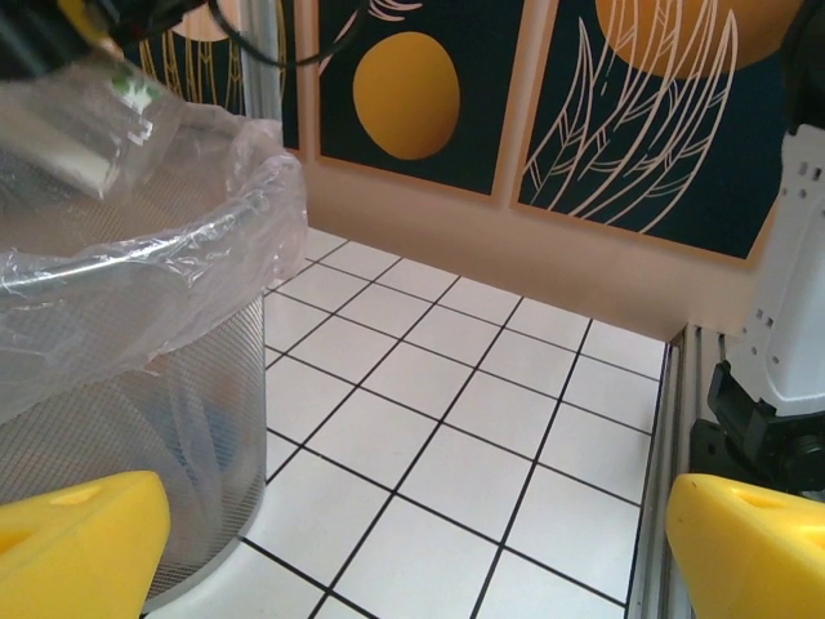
How deep is the bin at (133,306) relative to the fingertips, in the gripper's pointing direction? Use a full sentence.
Looking down the gripper's axis, the fingertips are behind the bin by 11.8 cm.
What's the horizontal offset of the bin from the tool tip in this view? Use a full sentence.
The left-right offset of the bin with respect to the end effector is 11.6 cm to the left.
